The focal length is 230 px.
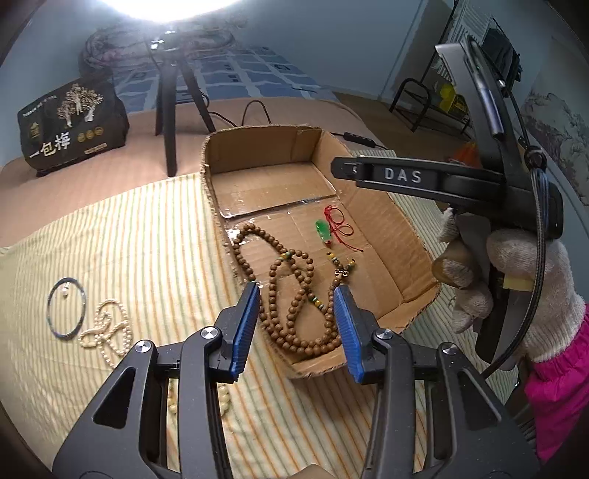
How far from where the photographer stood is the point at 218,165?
0.272m

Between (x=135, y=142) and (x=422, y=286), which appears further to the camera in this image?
(x=135, y=142)

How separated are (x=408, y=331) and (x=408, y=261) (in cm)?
7.9

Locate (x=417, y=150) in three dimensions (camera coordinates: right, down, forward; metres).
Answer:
(0.823, -0.550, 1.298)

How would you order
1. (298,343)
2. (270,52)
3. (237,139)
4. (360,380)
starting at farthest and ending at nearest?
(270,52), (237,139), (298,343), (360,380)

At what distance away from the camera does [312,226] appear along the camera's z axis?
0.864 ft

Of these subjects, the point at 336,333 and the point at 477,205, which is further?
the point at 336,333

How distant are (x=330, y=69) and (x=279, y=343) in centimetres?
190.3

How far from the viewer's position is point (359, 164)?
0.409ft

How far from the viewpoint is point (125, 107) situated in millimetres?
386

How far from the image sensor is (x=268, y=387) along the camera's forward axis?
6.27 inches

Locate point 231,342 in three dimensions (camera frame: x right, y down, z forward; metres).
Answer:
(-0.023, 0.040, 0.073)

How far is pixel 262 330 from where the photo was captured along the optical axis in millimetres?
131

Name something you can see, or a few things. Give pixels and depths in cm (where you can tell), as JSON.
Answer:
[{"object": "thin metal bangle", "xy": [66, 308]}, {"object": "brown bead necklace", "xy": [295, 295]}, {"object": "cardboard box", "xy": [387, 228], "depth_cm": 24.4}, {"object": "striped cloth", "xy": [147, 228], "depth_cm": 21.8}, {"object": "cream pearl string", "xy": [107, 334]}]

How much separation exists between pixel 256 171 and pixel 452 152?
1991 millimetres

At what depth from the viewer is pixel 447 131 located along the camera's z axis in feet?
6.038

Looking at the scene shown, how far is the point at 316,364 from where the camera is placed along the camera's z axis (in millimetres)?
145

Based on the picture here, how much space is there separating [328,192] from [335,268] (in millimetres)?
113
